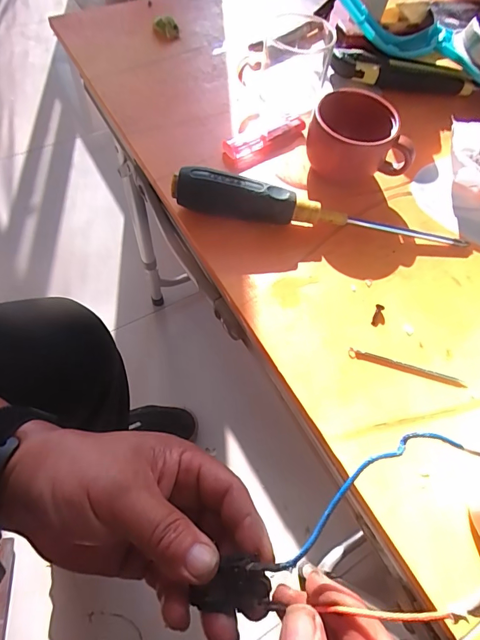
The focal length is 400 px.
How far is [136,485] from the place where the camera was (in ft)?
0.671

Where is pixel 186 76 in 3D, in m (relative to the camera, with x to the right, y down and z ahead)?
(-0.052, -0.235, 0.388)

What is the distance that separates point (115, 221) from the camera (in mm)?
946

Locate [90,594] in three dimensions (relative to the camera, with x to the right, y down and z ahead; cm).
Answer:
(-23.5, 43.3, 63.3)

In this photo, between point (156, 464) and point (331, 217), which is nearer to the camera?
point (156, 464)

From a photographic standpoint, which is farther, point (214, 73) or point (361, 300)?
point (214, 73)

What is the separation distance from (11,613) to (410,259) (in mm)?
757

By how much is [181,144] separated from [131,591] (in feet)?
2.182

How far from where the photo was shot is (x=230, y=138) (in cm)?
34.5

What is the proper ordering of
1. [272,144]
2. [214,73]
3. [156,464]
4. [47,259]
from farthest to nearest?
[47,259], [214,73], [272,144], [156,464]

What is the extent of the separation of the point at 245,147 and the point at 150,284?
529mm

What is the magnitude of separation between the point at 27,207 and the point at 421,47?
0.902 m

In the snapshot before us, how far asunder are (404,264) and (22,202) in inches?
37.85

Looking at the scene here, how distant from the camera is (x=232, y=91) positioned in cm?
36.1

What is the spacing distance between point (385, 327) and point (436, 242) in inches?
3.60

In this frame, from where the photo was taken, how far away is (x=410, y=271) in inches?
11.78

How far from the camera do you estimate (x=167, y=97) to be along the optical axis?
0.389 metres

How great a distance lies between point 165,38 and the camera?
419 mm

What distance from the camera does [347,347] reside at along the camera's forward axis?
266mm

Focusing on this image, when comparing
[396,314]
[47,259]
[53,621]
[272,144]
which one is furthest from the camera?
[47,259]

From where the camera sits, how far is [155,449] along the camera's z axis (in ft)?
0.753

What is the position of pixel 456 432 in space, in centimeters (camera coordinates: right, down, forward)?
(13.2, 6.9, 24.5)

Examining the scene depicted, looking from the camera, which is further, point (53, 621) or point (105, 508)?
point (53, 621)
